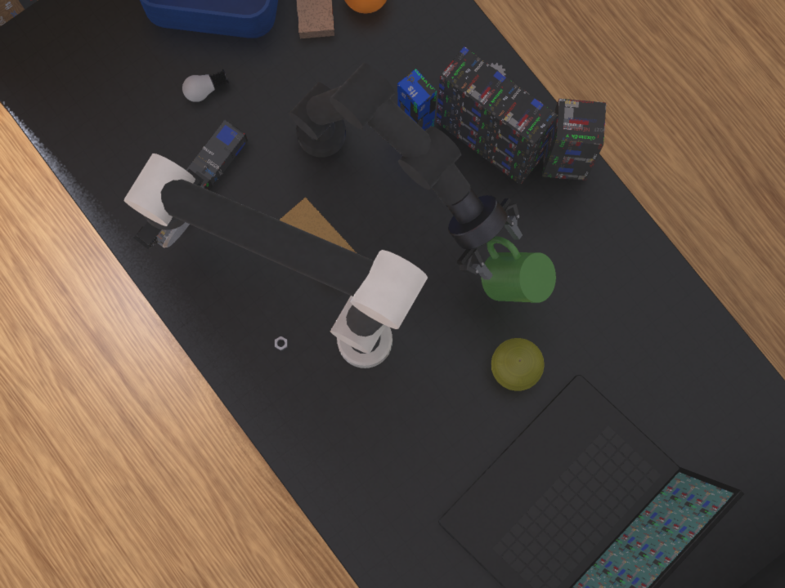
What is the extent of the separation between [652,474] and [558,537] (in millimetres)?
176

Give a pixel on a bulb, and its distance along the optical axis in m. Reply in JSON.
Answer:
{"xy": [202, 85], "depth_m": 2.243}

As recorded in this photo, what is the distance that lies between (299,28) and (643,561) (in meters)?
1.008

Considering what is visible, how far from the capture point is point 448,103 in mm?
2138

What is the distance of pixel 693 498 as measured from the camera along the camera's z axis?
2039 millimetres

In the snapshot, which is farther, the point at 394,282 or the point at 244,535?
the point at 244,535

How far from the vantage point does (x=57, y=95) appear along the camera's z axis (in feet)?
7.485

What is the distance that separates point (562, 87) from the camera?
3257mm

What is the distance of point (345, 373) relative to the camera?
219.1 cm

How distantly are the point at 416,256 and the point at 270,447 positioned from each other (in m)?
0.385

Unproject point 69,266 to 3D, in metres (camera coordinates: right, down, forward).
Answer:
(-0.743, -0.063, 3.180)

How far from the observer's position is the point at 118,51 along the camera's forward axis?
7.533ft

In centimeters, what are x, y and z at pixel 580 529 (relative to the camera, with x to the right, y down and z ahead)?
(29.0, 36.3, 213.1)

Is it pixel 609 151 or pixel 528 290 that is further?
pixel 609 151

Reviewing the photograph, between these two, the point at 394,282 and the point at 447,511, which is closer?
the point at 394,282

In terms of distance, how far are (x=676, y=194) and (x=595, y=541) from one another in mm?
1287

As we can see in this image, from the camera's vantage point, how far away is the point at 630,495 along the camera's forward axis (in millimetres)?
2141

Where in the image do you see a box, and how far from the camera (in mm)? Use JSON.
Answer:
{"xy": [417, 99], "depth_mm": 2084}

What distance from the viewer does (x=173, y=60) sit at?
229.3 centimetres
